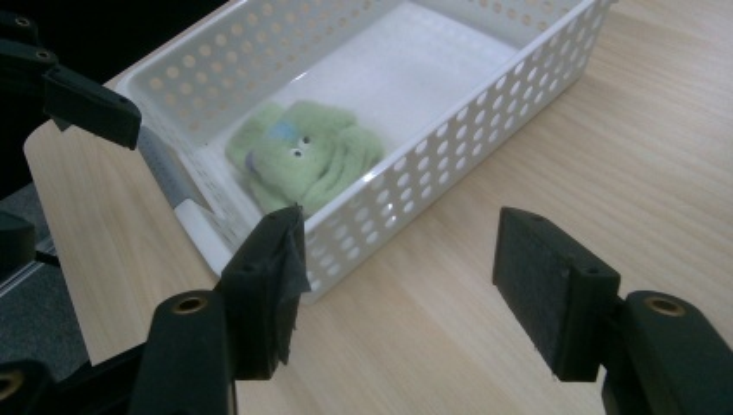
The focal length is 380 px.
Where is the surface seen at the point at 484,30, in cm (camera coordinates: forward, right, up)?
(32.7, 10.4, 15.5)

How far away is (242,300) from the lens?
0.066 meters

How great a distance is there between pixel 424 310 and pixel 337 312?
54 millimetres

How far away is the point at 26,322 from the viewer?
3.534ft

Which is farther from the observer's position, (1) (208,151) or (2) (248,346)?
(1) (208,151)

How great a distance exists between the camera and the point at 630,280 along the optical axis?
0.672ft

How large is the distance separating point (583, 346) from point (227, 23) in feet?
1.034

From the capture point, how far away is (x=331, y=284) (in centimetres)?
23.4

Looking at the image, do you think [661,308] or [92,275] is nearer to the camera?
[661,308]

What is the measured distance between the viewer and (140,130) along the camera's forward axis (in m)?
0.238

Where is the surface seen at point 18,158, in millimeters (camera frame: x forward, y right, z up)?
(1202, -1118, 158)

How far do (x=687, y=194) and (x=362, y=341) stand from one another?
8.30 inches

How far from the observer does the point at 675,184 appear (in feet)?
0.738

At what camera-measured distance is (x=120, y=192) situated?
0.336m

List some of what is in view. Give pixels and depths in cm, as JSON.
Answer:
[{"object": "basket wall", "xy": [450, 147], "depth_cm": 21.3}, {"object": "mitten", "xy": [303, 156], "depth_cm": 24.3}]

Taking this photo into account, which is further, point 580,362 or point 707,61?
point 707,61

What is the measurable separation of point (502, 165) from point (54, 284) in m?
1.373

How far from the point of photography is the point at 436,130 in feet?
0.617
